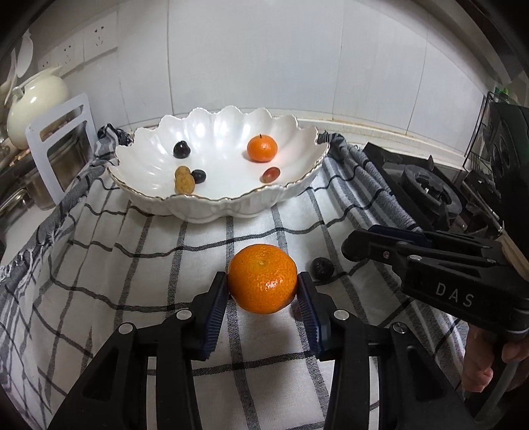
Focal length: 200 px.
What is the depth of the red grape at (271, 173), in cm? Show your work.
Physical size ~ 2.8 cm
Edge pixels: (262, 182), (278, 168)
Apparent size = sqrt((278 - 262)**2 + (182 - 168)**2) = 21 px
Distance = focal length * physical size / apparent size = 200 * 2.8 / 21 = 26.7 cm
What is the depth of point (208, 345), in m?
0.068
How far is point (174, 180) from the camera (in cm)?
26.4
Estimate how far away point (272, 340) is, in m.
0.139
